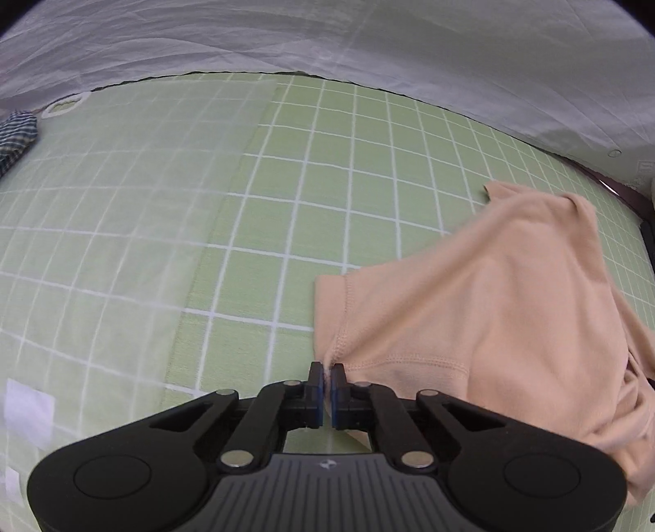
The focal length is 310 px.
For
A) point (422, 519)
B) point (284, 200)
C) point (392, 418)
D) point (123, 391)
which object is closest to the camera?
point (422, 519)

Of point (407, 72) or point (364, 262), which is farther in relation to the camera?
point (407, 72)

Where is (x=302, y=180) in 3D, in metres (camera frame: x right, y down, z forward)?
(-0.018, -0.092, 0.225)

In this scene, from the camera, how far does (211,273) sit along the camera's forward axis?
182 mm

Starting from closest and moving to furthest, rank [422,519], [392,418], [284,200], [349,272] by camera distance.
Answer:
[422,519]
[392,418]
[349,272]
[284,200]

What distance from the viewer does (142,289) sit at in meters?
0.170

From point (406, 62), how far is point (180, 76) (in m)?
0.289

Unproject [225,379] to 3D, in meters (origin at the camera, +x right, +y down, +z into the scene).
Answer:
(-0.056, 0.045, 0.159)

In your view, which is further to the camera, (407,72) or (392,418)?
(407,72)

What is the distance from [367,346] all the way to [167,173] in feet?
0.669

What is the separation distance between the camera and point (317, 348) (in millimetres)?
169

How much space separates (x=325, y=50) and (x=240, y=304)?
0.343 meters

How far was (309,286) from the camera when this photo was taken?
0.189 m

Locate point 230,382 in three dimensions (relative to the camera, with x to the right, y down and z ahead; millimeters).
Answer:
(-53, 46, 159)

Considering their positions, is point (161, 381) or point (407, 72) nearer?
point (161, 381)

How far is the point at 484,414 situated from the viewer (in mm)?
76

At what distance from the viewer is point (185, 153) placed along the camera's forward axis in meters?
0.221

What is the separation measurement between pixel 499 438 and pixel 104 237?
0.251 metres

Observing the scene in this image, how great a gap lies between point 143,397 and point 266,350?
0.258 ft

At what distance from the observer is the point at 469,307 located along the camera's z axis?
170 mm

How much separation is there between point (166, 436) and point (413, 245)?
0.650 ft

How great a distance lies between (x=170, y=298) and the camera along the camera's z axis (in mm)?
171

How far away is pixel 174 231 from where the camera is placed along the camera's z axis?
0.190 meters
